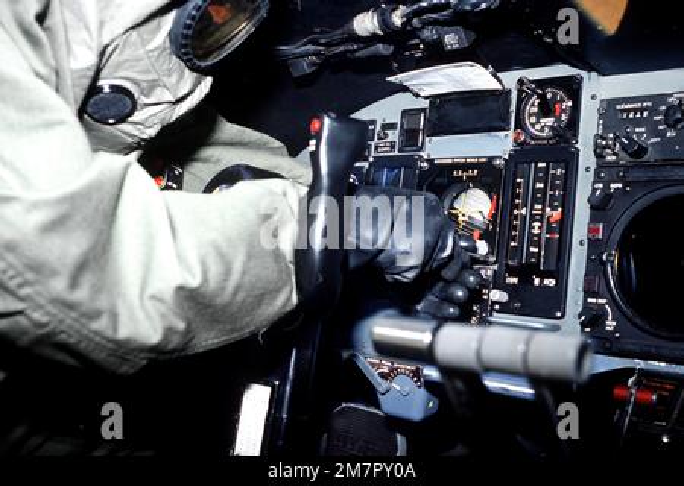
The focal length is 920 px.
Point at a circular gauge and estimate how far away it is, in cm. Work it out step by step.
Position in the image: (471, 211)
Opposite edges: (462, 190), (481, 236)
Size in pixels = sqrt((481 - 462)**2 + (236 - 190)**2) = 50 px
Actual size ~ 5.5 cm
Distance from the camera = focal length * actual size / size in pixels = 920 * 5.5 / 50 = 101.2 cm
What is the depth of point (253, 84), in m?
1.06
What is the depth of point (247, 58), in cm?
101.5
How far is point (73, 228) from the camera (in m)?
0.57
